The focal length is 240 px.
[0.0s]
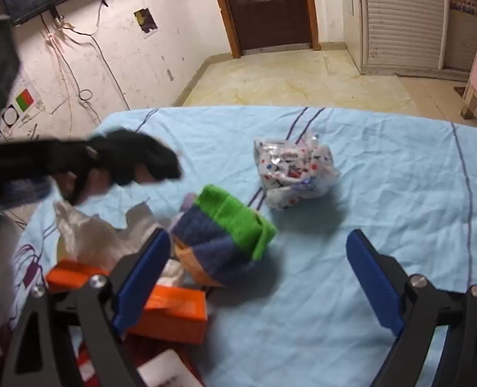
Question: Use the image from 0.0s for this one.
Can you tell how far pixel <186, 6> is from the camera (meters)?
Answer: 1.740

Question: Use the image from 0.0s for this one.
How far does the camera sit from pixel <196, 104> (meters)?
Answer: 1.807

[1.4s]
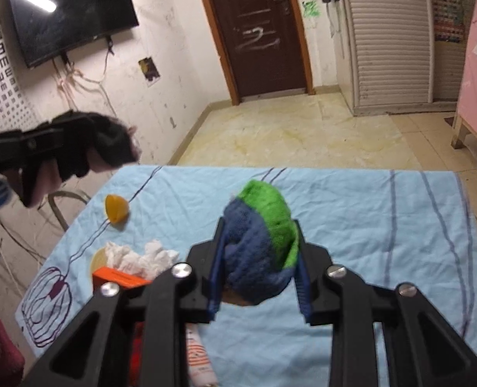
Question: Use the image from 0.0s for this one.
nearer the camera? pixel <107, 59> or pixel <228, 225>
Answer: pixel <228, 225>

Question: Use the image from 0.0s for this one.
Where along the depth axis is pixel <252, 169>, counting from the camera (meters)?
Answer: 0.197

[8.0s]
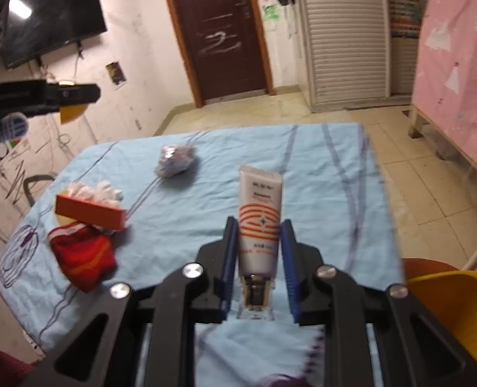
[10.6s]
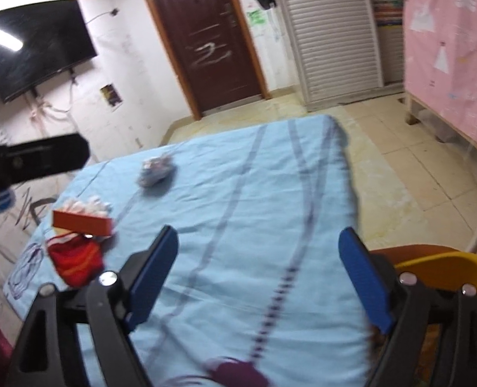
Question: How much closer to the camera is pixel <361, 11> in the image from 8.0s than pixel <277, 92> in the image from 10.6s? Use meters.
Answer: 1.169

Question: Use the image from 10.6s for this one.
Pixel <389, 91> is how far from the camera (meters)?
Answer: 1.712

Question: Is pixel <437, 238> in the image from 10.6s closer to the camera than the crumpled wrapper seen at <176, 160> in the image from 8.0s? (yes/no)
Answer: No

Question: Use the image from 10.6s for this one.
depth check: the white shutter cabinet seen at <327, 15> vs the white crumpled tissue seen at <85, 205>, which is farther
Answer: white shutter cabinet

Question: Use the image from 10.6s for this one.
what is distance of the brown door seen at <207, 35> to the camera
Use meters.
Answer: 2.062

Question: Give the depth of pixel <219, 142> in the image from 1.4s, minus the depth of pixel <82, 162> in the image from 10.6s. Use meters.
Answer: 1.913

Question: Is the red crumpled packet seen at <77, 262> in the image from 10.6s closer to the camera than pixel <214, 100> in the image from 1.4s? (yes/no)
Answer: Yes

